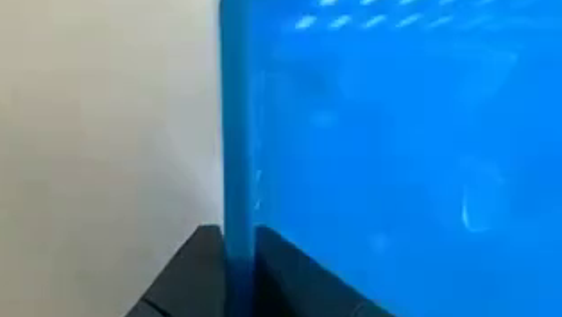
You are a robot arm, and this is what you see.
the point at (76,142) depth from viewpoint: 5.5 inches
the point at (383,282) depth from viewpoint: 6.0 inches
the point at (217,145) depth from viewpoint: 6.3 inches
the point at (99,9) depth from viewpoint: 6.0 inches
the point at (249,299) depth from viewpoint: 3.7 inches
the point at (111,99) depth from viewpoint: 5.8 inches
